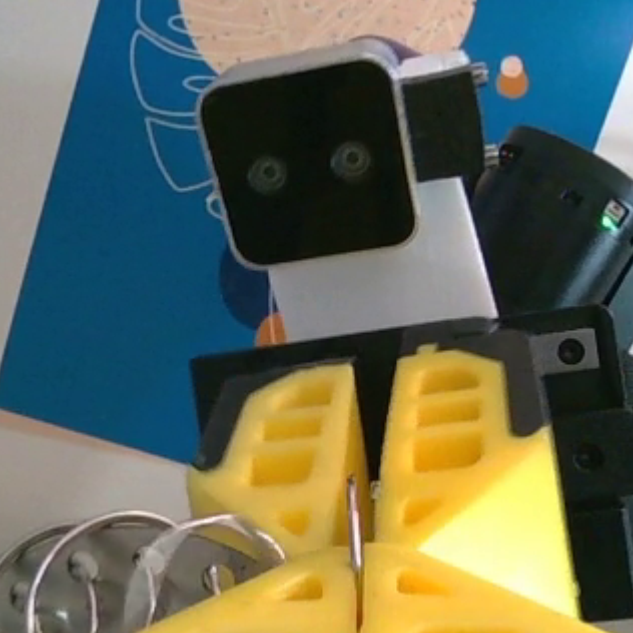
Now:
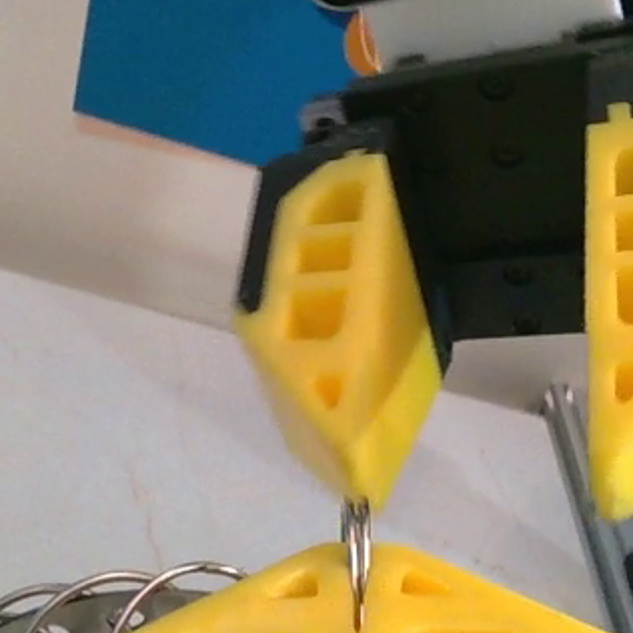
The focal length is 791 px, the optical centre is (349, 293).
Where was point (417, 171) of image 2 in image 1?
moved
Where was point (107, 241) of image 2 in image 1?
[11, 537]
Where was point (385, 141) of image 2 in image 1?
moved
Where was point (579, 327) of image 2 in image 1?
out of view
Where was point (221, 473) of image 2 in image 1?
out of view
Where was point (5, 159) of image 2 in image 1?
out of view
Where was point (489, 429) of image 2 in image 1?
out of view
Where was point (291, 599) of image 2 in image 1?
on the gripper
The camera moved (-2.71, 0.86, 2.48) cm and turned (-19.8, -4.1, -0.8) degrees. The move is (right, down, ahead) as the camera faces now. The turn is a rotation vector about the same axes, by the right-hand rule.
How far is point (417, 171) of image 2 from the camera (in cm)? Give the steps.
Match in image 1: it moved, so can't triangulate
Depth by eye ≈ 17.1 cm
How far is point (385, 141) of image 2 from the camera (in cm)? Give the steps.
Match in image 1: it moved, so can't triangulate
Depth by eye ≈ 15.5 cm
